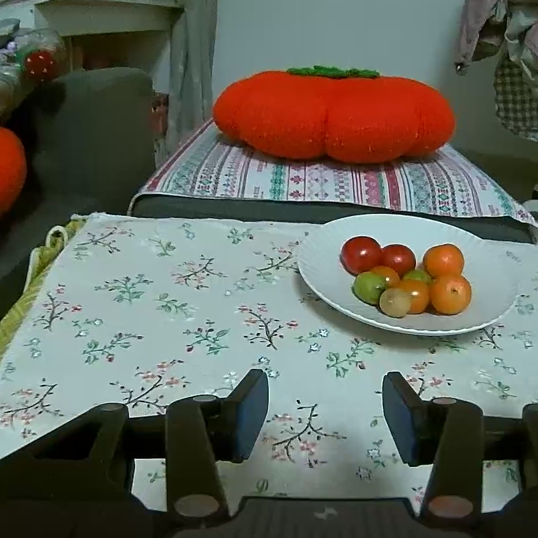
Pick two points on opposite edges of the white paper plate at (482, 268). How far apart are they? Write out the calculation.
Real span ≈ 20.3 cm
Edge pixels: (297, 254), (516, 295)
Span in pixels = √((516 - 297)² + (295 - 254)²) = 223 px
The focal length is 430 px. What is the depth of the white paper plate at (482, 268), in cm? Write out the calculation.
Distance = focal length · real span / span in pixels = 430 · 20.3 / 223 = 39.1 cm
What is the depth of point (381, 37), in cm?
167.3
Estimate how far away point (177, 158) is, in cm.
58.2
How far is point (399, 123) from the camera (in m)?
0.51
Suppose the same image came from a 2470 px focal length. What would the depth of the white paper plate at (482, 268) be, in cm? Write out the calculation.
Distance = focal length · real span / span in pixels = 2470 · 20.3 / 223 = 224.8 cm
